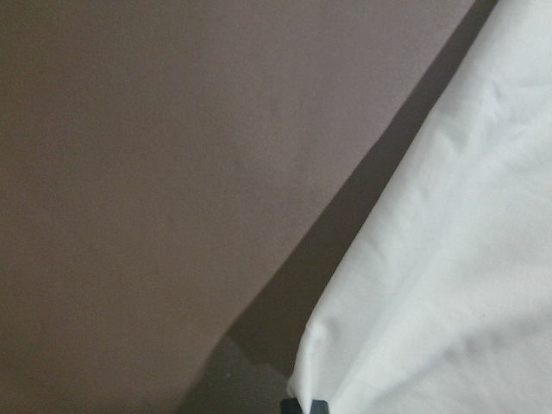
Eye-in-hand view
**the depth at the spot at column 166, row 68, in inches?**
6.8 inches

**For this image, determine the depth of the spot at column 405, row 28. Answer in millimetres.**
190 millimetres

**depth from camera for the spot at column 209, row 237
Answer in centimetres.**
17.9 centimetres

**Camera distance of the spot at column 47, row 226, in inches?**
6.6 inches

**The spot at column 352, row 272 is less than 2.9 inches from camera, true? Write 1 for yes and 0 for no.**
0

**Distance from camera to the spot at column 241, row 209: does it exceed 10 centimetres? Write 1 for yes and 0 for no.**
1

